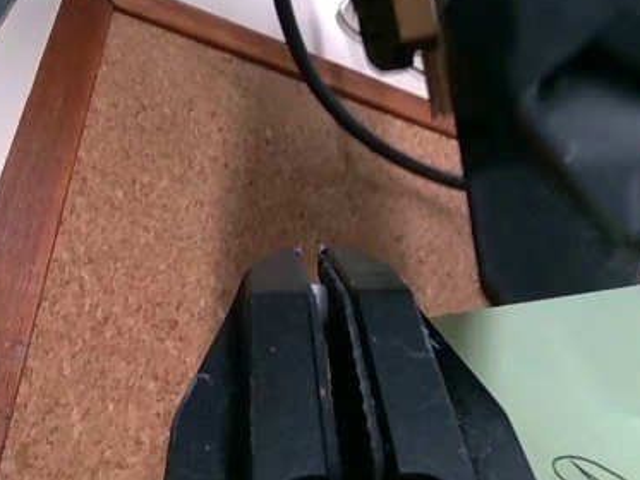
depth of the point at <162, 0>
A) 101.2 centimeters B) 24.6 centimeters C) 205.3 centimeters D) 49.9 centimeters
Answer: B
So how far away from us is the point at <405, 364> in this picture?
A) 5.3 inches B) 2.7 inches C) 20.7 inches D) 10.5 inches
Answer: B
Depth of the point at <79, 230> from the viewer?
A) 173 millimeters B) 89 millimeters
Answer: A
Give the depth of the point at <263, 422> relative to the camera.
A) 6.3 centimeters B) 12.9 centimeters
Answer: A
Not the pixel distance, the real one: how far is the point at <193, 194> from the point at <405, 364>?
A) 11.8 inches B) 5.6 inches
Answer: B
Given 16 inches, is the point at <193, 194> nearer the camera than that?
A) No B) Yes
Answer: B
